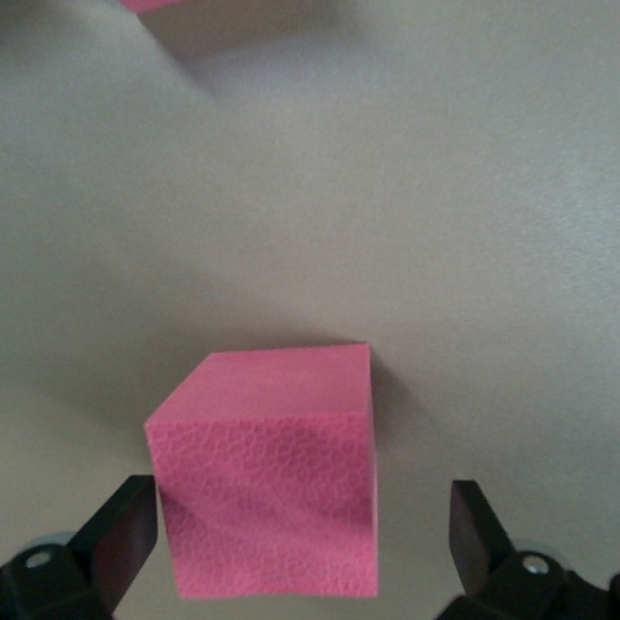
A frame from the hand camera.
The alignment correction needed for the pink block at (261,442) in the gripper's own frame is 0.9 centimetres left and 3.2 centimetres up.
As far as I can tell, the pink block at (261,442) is 13.0 centimetres from the camera.
